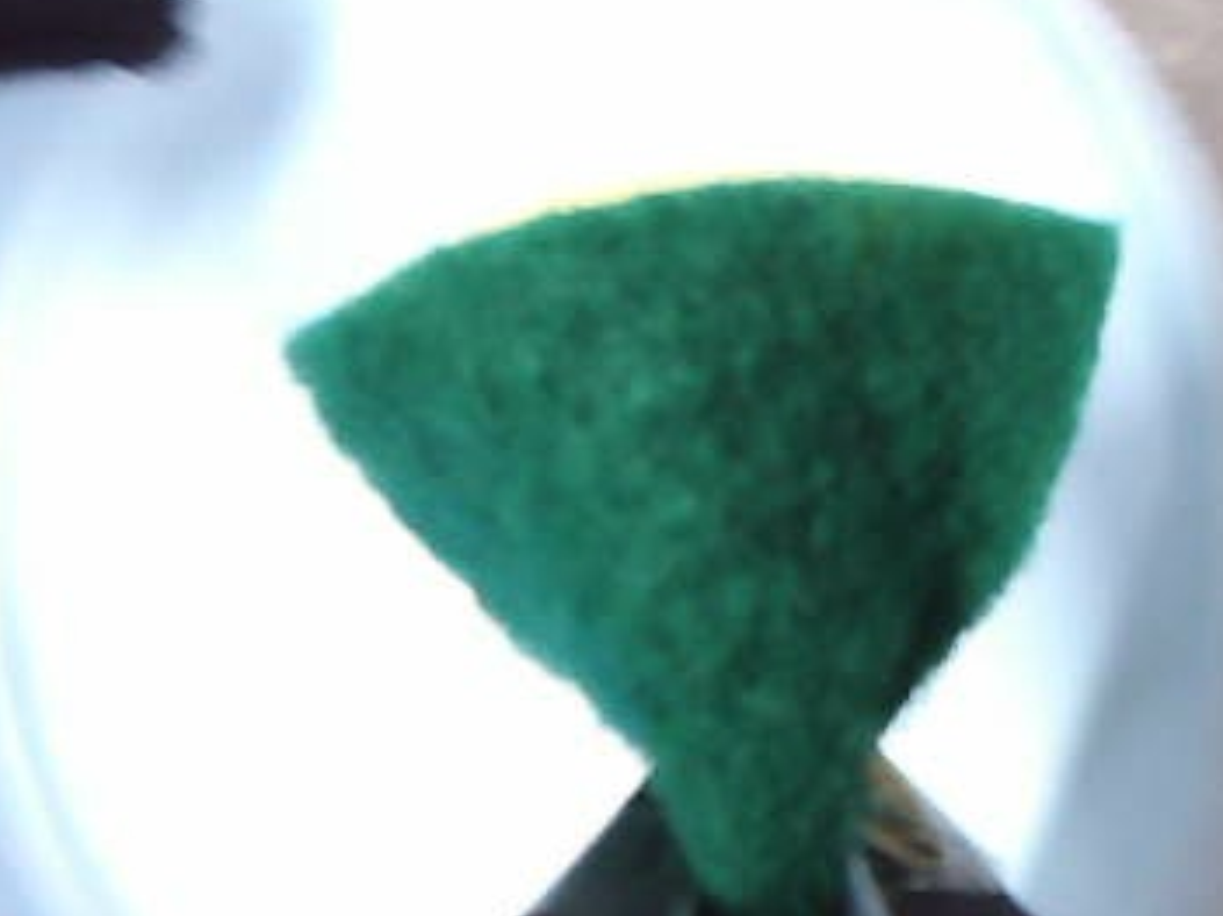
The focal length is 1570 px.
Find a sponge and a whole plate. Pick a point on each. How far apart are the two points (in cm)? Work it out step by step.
Sponge: at (729, 440), depth ≈ 9.8 cm
Whole plate: at (221, 774), depth ≈ 26.6 cm
Offset in the image plane ≈ 10.5 cm
Depth offset = 26.6 - 9.8 = 16.8 cm
Distance = √(offset in the image plane² + depth offset²) = √(10.5² + 16.8²) = 19.8 cm
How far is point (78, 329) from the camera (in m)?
0.261
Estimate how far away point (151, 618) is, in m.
0.274
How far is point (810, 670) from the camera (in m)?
0.098
